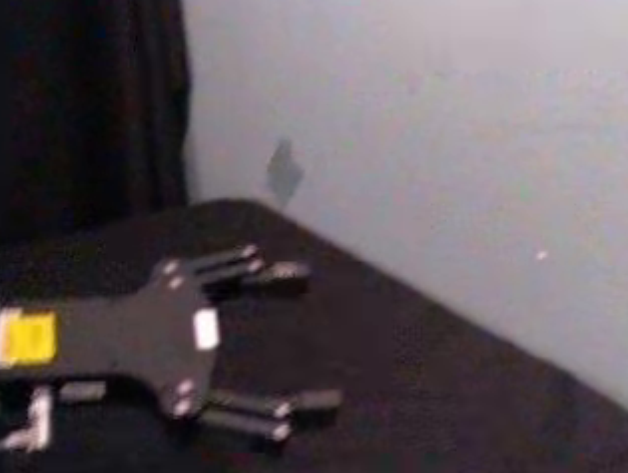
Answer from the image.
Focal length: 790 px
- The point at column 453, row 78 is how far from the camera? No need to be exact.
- about 0.58 meters
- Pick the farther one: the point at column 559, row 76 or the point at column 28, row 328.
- the point at column 559, row 76
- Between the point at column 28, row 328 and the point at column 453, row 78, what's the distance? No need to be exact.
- about 0.37 meters
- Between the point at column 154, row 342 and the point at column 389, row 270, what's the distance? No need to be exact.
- about 0.39 meters
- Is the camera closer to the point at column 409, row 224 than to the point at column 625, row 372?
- no
